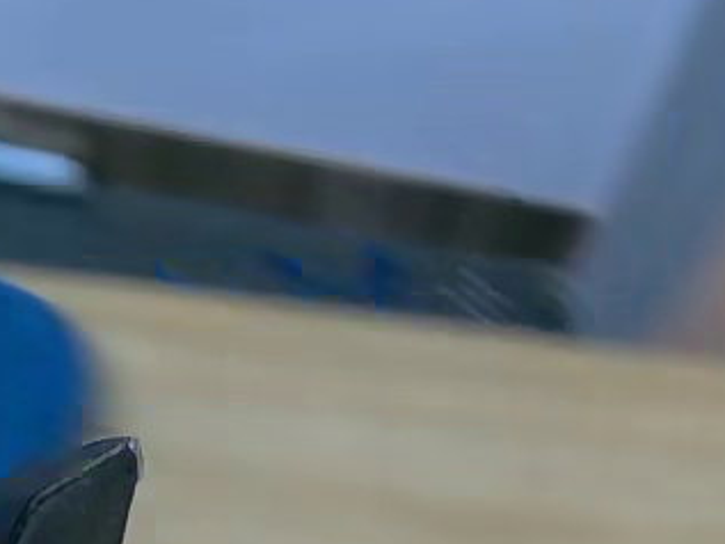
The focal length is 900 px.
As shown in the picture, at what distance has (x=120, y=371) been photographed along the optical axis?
22.2cm

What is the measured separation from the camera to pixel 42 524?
7.4 centimetres

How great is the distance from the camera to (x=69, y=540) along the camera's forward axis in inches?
3.13

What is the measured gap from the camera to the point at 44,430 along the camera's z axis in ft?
0.688

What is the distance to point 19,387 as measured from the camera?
8.57 inches

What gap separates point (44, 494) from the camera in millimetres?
77
